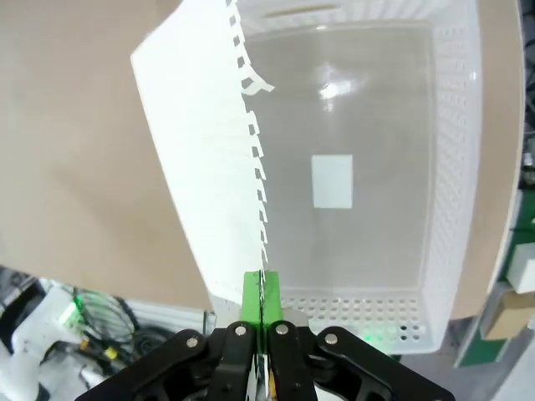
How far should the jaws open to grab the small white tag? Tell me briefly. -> roughly 3.6 centimeters
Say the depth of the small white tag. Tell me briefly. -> That's 26.4 centimeters.
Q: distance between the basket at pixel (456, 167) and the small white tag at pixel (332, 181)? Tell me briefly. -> The distance is about 11.0 centimeters.
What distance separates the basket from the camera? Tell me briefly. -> I'd estimate 18.5 centimeters.
